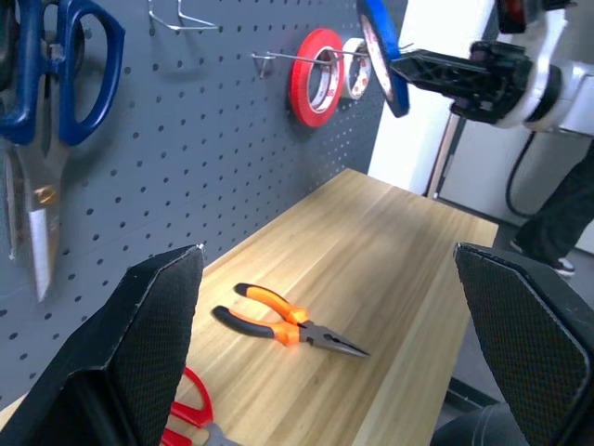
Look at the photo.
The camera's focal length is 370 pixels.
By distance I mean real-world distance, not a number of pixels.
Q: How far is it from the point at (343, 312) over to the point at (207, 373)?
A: around 16.0 centimetres
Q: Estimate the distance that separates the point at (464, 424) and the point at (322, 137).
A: around 43.1 centimetres
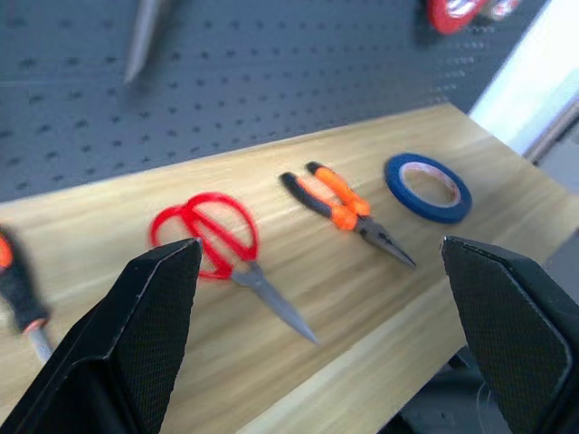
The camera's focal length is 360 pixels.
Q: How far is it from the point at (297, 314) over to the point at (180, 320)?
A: around 20.6 centimetres
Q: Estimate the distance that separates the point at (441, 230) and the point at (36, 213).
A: around 39.7 centimetres
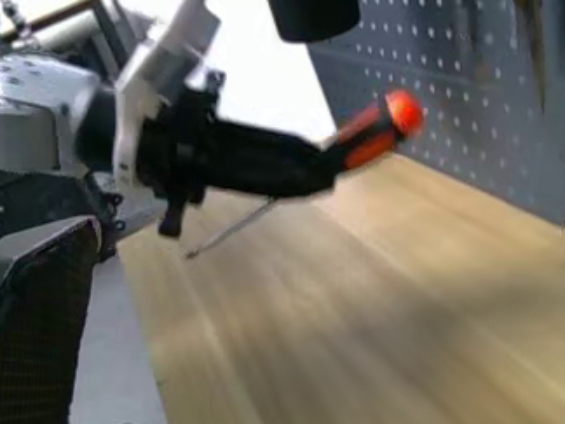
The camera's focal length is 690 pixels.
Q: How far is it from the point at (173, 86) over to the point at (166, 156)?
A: around 3.7 centimetres
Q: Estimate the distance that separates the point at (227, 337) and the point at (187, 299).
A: around 9.1 centimetres
